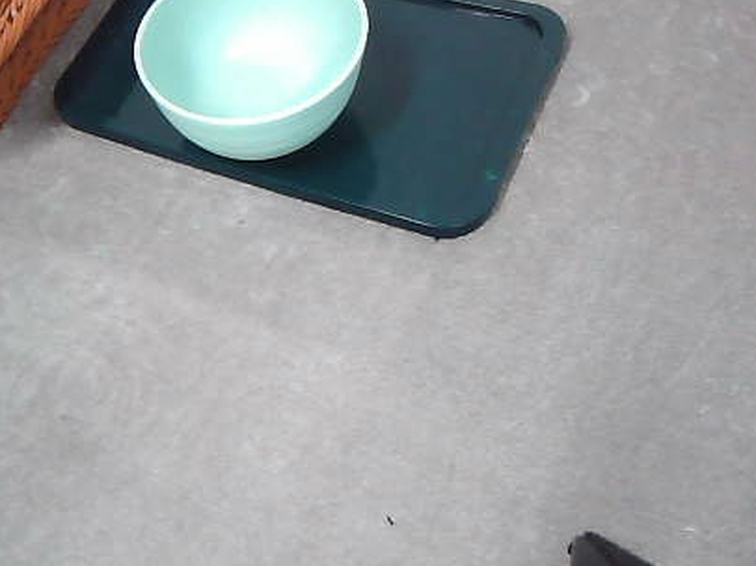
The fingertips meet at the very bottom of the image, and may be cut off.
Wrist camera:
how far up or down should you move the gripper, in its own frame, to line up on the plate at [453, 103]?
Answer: up: 1.4 in
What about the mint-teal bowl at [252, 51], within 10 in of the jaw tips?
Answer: no
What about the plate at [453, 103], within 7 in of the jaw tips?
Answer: no
